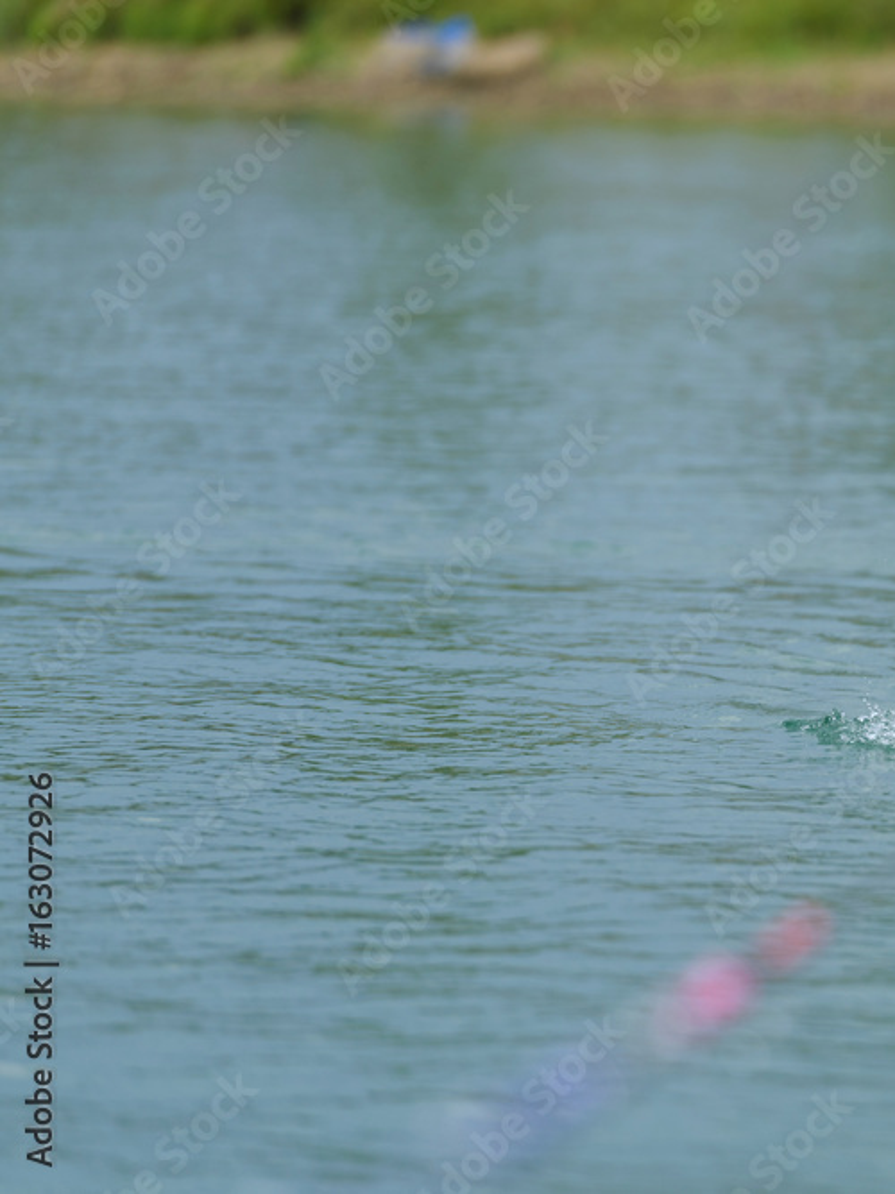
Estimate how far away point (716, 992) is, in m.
14.375
